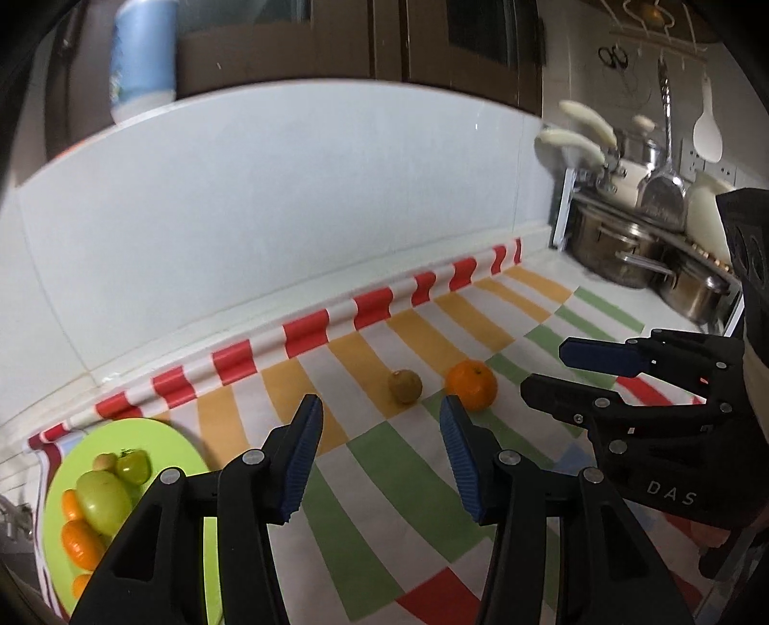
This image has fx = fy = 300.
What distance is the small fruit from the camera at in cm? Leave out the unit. 22.6
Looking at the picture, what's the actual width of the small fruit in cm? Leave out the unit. 2.7
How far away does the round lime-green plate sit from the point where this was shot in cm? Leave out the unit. 17.8
